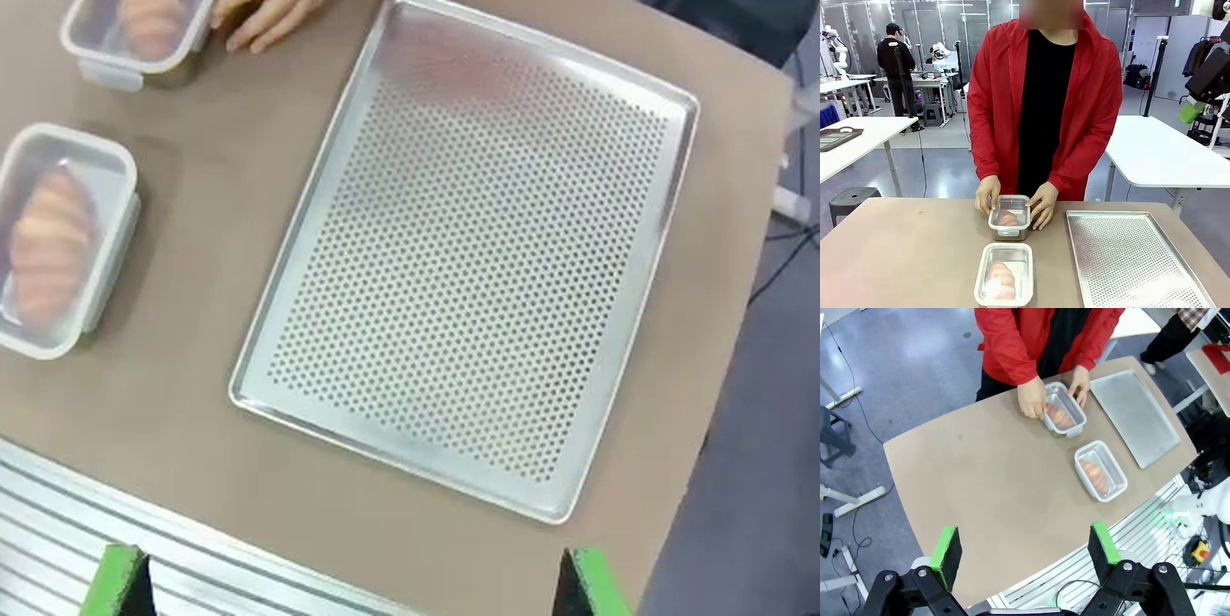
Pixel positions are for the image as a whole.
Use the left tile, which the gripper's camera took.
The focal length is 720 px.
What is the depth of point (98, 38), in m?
0.62
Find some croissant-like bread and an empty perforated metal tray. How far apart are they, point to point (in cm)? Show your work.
Croissant-like bread: at (52, 229), depth ≈ 58.5 cm
Empty perforated metal tray: at (477, 247), depth ≈ 60.0 cm
Offset across the image ≈ 36.8 cm
Depth offset = 60.0 − 58.5 = 1.5 cm
Straight-line distance = √(offset across the image² + depth offset²) = √(36.8² + 1.5²) = 36.8 cm
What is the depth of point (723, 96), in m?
0.59
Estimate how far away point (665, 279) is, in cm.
58.8
